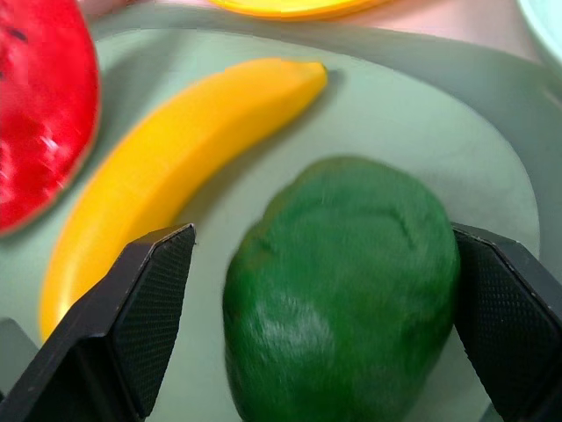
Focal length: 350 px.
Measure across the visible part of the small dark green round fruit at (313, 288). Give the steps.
Real size ≈ 5.2 cm
Endpoints: (224, 288), (456, 288)
Size in pixels = 456 - 224 = 232 px
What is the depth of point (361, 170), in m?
0.085
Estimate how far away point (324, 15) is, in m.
0.154
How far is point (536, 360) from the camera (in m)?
0.061
